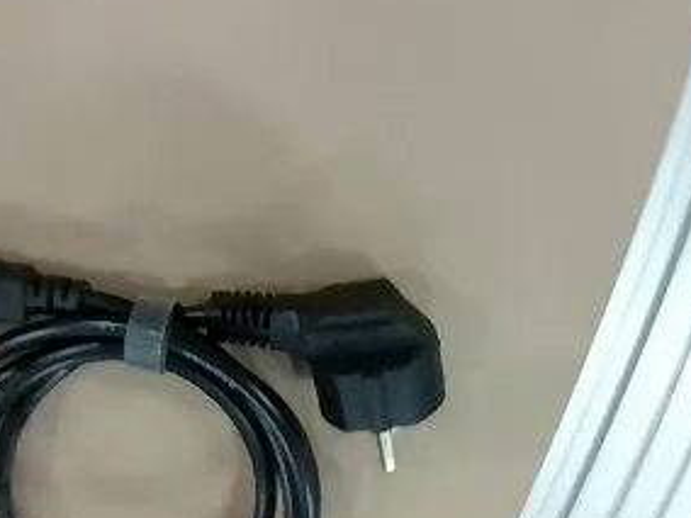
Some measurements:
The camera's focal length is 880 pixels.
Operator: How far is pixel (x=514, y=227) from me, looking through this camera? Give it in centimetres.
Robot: 26.7
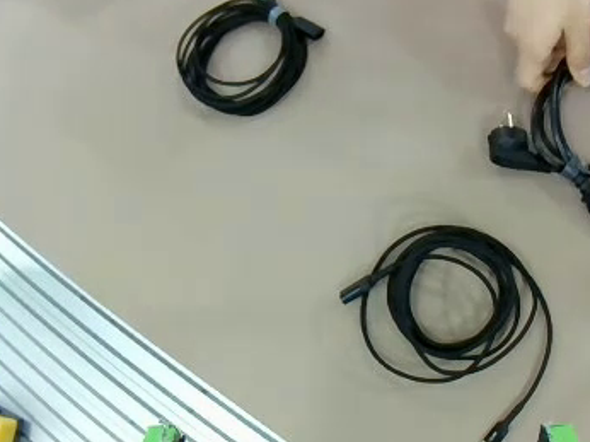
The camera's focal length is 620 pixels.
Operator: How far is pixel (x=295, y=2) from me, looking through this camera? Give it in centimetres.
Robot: 62.2
